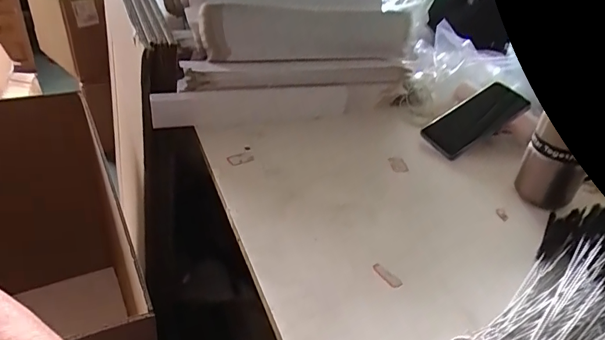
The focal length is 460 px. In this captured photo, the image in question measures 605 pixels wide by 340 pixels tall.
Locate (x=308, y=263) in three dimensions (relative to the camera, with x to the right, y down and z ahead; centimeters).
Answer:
(0.7, 10.1, 49.2)

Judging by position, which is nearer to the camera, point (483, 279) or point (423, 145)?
point (483, 279)

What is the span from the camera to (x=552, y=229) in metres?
0.55

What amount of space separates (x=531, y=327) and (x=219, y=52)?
0.53 metres

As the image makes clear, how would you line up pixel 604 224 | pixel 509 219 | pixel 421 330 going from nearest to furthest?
pixel 421 330 < pixel 604 224 < pixel 509 219

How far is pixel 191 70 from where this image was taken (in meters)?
0.69

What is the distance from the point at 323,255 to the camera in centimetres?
50.2

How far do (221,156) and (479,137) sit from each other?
1.251 ft

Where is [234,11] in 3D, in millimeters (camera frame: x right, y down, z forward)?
(-99, -230, 661)

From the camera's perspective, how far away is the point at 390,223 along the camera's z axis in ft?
1.84

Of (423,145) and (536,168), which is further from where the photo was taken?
(423,145)

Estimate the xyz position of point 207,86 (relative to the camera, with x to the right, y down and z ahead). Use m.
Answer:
(-0.137, -0.121, 0.658)

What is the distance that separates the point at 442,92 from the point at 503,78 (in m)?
0.10

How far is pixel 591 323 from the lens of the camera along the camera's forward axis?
38.0 centimetres

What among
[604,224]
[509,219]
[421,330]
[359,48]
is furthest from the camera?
[359,48]

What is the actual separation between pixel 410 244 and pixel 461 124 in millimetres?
243

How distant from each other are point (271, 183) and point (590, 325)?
38.2 centimetres

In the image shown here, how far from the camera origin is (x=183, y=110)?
0.63m

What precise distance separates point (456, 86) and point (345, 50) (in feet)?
0.84

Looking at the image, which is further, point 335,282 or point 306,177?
point 306,177

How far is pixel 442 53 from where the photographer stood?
806 millimetres

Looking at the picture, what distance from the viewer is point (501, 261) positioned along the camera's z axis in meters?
0.54

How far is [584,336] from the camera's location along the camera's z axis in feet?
1.22
